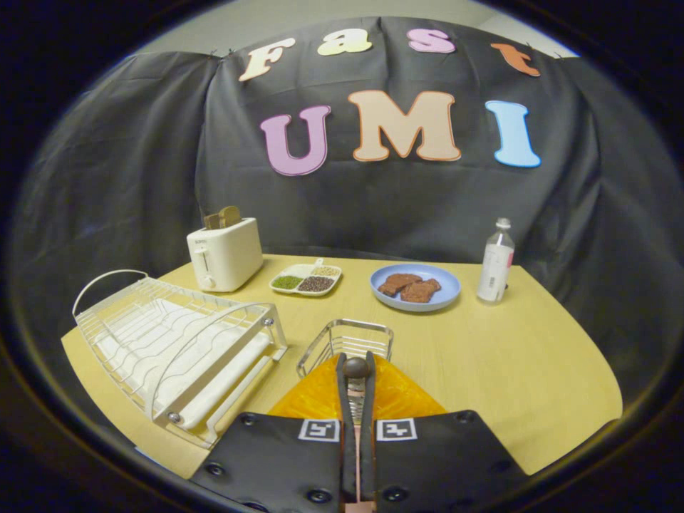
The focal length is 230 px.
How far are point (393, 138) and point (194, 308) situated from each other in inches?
32.11

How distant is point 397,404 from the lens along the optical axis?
79 millimetres

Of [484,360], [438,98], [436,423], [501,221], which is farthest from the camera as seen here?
[438,98]

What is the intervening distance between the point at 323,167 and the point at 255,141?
0.35 meters

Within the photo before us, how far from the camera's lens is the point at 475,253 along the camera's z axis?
71.9cm

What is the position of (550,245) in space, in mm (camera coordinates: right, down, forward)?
(750, -58, 593)

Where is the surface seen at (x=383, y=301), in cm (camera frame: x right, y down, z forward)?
(8.3, 10.4, 45.3)

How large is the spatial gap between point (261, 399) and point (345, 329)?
202 mm

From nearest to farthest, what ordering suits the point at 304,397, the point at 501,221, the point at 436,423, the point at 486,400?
the point at 436,423, the point at 304,397, the point at 486,400, the point at 501,221

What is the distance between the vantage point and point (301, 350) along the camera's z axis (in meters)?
0.34

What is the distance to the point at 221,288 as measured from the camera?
0.52 m

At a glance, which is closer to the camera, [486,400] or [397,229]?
[486,400]

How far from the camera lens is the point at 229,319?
41.1cm

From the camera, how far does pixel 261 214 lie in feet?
3.03

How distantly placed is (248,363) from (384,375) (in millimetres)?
249

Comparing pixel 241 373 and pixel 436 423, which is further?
pixel 241 373

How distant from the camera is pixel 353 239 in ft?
2.80

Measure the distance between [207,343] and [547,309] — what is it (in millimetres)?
685

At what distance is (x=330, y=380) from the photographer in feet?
0.35

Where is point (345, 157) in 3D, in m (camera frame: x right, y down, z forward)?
(0.006, -0.398, 0.754)

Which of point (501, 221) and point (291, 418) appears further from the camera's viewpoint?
point (501, 221)

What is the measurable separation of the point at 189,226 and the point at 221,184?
0.912 ft

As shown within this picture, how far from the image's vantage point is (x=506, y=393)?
7.84 inches
